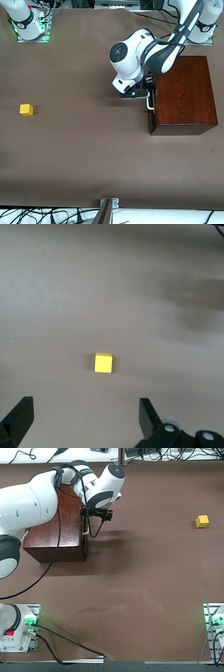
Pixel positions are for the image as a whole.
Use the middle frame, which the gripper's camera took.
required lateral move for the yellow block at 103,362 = right
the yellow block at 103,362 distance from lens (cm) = 53.5
